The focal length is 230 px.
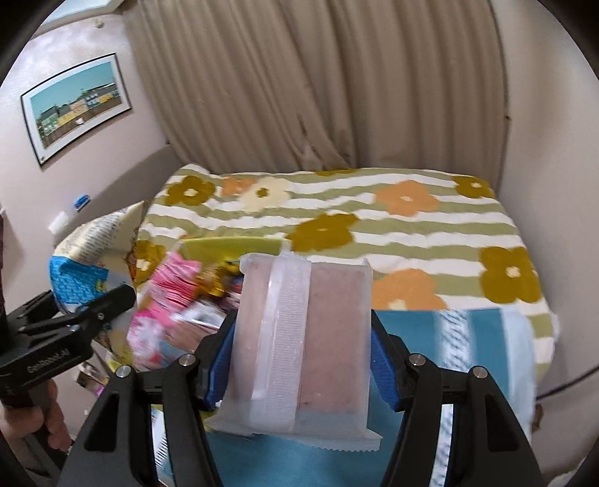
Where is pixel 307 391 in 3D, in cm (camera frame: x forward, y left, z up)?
(9.1, -0.3, -6.0)

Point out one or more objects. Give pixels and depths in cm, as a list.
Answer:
- translucent pink snack pack [330, 337]: 10.3 cm
- flowered quilt [374, 232]: 77.0 cm

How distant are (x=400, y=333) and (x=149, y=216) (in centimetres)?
124.4

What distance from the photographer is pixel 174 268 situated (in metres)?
0.337

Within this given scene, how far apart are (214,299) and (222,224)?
2.452 feet

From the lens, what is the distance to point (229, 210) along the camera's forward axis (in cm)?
107.7

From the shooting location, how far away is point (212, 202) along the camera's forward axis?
1131 mm

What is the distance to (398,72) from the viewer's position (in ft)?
2.564

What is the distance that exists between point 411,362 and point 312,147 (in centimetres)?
129.8

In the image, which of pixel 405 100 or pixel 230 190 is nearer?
pixel 405 100

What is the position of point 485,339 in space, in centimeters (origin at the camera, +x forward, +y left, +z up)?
(27.1, -30.9, -13.7)

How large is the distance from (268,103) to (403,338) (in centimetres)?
126.0

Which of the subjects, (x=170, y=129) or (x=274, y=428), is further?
(x=170, y=129)

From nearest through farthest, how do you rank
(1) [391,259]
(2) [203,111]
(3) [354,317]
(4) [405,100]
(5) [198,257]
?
(3) [354,317] < (5) [198,257] < (1) [391,259] < (4) [405,100] < (2) [203,111]

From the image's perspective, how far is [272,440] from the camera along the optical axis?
0.249 metres

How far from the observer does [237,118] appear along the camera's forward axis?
3.891ft

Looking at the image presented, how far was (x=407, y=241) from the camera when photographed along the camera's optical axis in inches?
28.09

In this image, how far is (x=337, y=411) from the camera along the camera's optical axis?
0.088 meters
